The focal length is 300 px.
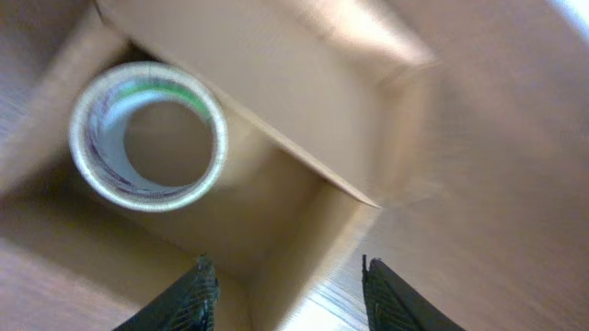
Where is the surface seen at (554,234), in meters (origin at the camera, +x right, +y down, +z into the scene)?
(0.329, 0.089, 0.371)

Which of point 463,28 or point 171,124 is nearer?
point 171,124

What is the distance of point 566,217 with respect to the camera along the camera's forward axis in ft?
1.216

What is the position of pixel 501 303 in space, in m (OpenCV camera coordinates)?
(0.262, 0.175, 0.370)

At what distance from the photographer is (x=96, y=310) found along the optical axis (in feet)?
0.896

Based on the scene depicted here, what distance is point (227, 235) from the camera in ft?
0.943

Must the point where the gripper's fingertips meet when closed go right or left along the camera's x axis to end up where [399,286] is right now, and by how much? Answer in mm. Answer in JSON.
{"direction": "right", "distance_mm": 27}

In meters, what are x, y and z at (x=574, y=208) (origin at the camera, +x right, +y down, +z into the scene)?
(0.355, 0.055, 0.371)

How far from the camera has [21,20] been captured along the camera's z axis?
23.1cm

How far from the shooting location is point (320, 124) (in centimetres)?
21.1

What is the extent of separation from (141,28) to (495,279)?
444mm

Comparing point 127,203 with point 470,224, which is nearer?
point 127,203

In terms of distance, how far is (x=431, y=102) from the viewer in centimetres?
31.0

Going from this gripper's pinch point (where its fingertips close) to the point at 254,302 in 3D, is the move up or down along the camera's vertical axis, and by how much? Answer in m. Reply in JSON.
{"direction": "down", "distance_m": 0.089}

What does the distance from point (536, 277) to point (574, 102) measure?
0.718 feet

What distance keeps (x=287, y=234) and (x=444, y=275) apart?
197 mm

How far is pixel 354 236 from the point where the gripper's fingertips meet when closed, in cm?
11.7

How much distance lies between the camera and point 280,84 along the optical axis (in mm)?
210

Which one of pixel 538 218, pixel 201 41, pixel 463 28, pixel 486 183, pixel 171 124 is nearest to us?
pixel 201 41

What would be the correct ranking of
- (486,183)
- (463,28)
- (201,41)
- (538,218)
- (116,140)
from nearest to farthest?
(201,41)
(116,140)
(463,28)
(486,183)
(538,218)

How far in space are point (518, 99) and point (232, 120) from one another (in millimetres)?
316

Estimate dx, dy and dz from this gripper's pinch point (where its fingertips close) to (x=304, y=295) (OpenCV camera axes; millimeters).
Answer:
(9, 54, 107)

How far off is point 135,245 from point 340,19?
0.249 meters

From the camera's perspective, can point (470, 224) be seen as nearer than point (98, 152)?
No

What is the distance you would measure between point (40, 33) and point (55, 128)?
0.353ft

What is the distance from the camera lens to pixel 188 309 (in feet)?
0.231

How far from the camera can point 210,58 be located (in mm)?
188
